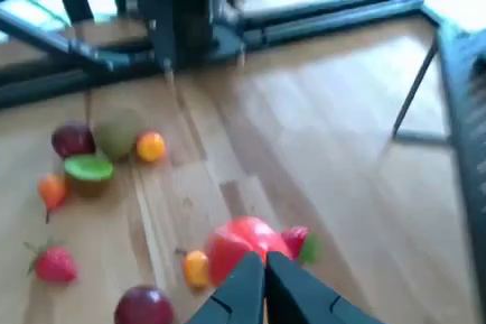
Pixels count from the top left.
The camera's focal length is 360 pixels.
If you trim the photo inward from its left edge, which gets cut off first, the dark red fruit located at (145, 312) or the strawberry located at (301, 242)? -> the dark red fruit
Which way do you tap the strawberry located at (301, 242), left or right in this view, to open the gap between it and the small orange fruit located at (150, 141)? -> right
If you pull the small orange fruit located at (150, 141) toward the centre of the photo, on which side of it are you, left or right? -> right
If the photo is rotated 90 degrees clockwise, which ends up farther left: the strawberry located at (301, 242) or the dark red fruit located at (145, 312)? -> the dark red fruit
